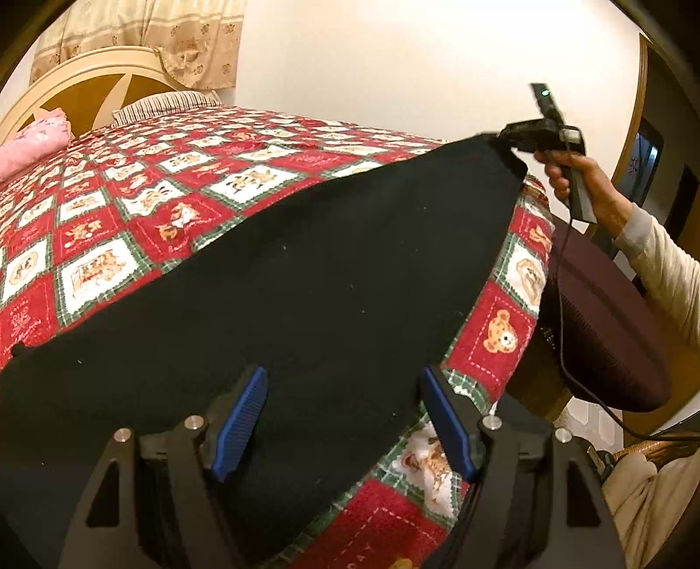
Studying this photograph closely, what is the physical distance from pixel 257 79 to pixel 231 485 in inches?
88.85

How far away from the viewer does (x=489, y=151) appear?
0.322 meters

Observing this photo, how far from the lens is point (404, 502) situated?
0.094 metres

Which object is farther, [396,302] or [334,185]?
[334,185]

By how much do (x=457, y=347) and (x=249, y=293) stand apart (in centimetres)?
12.8

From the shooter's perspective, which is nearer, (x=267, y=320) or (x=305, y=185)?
(x=267, y=320)

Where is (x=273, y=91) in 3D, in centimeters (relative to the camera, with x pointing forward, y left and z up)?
(160.2, 53.9, 163.7)

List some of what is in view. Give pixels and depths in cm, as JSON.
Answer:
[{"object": "quilt", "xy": [132, 184], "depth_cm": 26.7}, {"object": "black pants", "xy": [307, 279], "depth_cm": 15.1}]

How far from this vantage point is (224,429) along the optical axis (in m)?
0.070

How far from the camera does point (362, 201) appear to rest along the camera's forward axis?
0.629ft

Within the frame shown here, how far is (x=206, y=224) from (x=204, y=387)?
0.148 meters

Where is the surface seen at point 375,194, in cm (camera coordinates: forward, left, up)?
(20.0, -2.7, 8.2)

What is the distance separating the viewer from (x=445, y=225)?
0.206 metres

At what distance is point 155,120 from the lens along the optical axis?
0.747 meters

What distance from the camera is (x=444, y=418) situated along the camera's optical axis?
3.38 inches

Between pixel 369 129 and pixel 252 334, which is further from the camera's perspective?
pixel 369 129

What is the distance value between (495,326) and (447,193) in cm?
13.9

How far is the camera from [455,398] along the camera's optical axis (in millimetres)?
89
